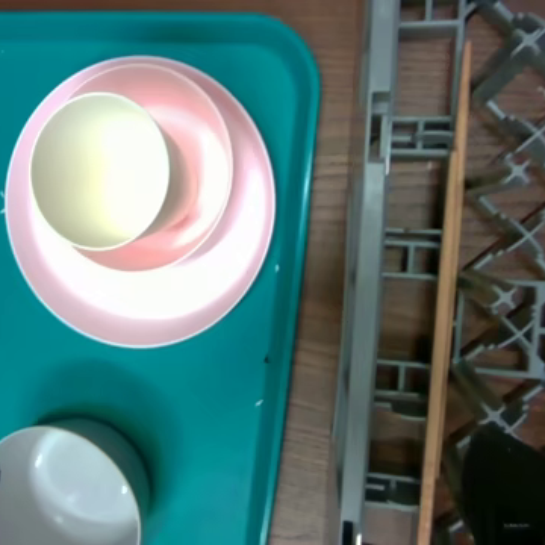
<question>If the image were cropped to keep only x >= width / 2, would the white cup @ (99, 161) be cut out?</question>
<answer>yes</answer>
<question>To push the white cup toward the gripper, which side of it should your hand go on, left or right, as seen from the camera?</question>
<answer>left</answer>
